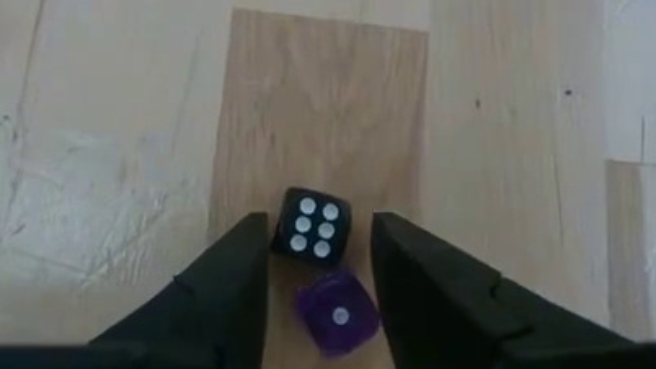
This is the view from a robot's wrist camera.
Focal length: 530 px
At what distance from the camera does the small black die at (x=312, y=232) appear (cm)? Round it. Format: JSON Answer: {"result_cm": 10}
